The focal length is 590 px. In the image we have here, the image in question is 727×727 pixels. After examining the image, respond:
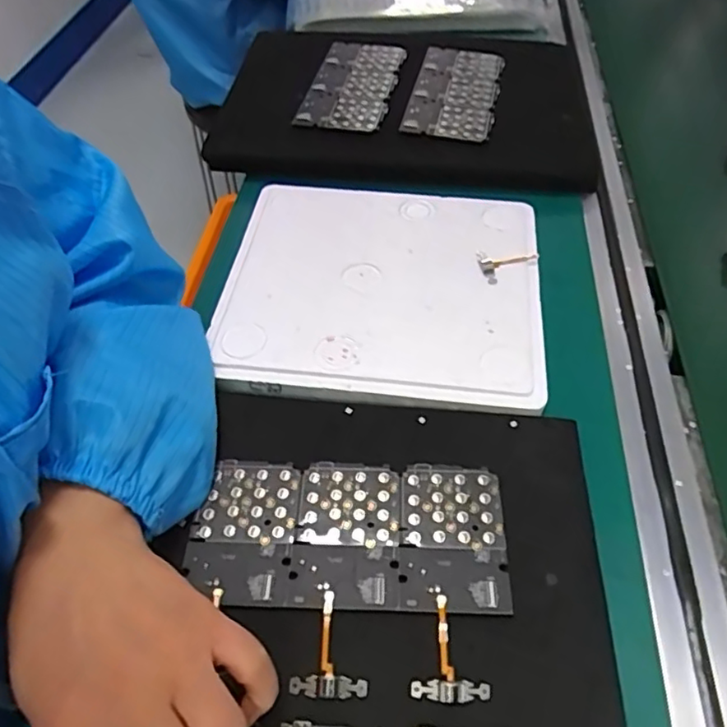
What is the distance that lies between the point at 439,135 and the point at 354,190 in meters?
0.105

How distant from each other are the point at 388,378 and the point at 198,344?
12.1 centimetres

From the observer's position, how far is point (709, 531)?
1.087 ft

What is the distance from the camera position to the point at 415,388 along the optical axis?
0.372 meters

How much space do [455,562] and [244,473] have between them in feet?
0.414

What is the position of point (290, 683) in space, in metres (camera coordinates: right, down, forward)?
(-0.034, 0.148, 0.273)

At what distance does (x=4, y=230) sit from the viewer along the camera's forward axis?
0.257m

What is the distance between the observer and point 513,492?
1.087 feet

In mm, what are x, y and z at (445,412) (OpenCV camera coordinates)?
(51, 31, 368)

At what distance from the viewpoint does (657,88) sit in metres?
0.837

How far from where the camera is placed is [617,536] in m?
0.322

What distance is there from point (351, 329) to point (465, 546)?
160 mm

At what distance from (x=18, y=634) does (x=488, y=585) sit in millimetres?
210

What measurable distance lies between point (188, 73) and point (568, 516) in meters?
1.053

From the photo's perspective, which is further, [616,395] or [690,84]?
[690,84]

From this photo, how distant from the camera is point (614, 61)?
0.879 metres

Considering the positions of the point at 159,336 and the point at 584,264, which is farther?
the point at 584,264

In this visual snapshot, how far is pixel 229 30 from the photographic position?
1.009 meters

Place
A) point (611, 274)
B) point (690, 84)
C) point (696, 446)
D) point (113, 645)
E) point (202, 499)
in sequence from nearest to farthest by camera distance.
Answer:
point (113, 645) → point (202, 499) → point (696, 446) → point (611, 274) → point (690, 84)

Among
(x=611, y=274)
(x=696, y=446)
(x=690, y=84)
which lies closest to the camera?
(x=696, y=446)

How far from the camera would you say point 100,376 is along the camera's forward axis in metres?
0.295

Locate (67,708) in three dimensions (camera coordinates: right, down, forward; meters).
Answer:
(-0.111, 0.129, 0.221)

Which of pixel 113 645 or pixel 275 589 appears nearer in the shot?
pixel 113 645
